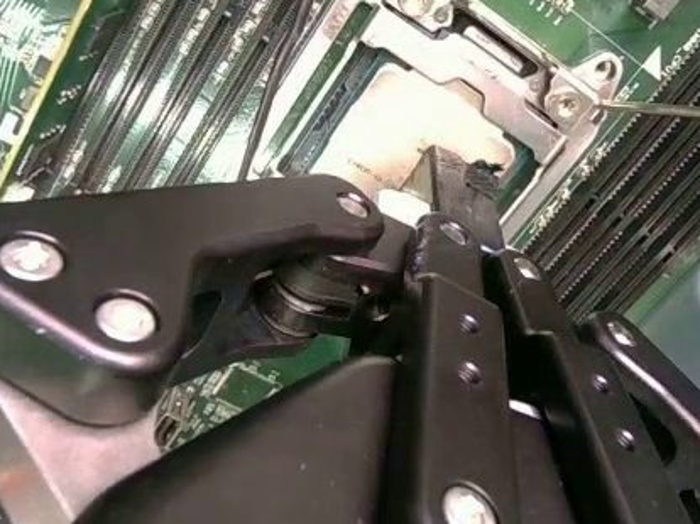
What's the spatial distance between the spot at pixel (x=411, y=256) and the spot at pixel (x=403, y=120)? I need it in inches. about 2.3 inches
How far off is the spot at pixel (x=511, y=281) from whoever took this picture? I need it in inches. about 4.7 inches
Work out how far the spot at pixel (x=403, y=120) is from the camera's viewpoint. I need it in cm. about 16.4 centimeters
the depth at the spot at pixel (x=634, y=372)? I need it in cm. about 11.1 centimeters
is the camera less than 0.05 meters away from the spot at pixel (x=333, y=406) no
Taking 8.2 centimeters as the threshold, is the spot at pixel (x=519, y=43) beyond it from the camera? yes
